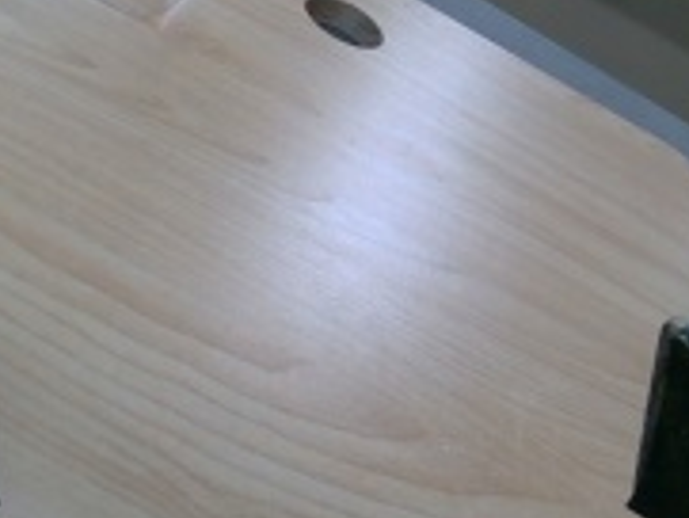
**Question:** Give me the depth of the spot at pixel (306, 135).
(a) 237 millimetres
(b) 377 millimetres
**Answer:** b

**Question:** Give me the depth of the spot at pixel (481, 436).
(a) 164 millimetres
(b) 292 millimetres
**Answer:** b

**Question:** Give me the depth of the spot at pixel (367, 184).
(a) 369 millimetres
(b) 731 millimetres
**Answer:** a

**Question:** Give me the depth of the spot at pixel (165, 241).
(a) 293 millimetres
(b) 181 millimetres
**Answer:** a

